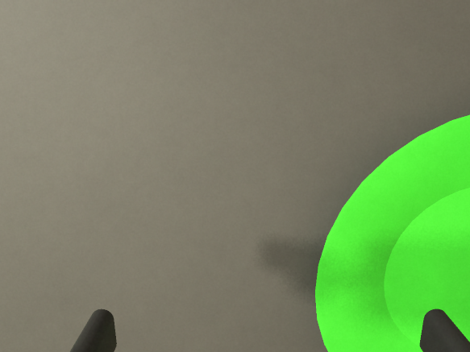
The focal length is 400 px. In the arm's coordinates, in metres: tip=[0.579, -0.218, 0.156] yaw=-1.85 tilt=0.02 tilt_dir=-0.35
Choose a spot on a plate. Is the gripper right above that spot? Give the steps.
Plate: pixel (413, 257)
Going straight down, the gripper lands at: (256, 226)
Error right in the image ≈ 0.095 m
Error up in the image ≈ -0.018 m
Image right, in the arm's axes = (cos(yaw), sin(yaw)) = (cos(-1.85), sin(-1.85)) = (-0.276, -0.961)
Image up, in the arm's axes = (-sin(yaw), cos(yaw)) = (0.961, -0.276)
Move = error right * image right + error up * image up = 0.095 * (-0.276, -0.961) + (-0.018) * (0.961, -0.276) = (-0.044, -0.086) m
New position = tip + move = (0.579, -0.218) + (-0.044, -0.086) = (0.535, -0.304) m
Distance to move = sqrt((-0.044)^2 + (-0.086)^2) = 0.097 m
Lined up (within 0.02 m)? 0.097 >= 0.02, so no
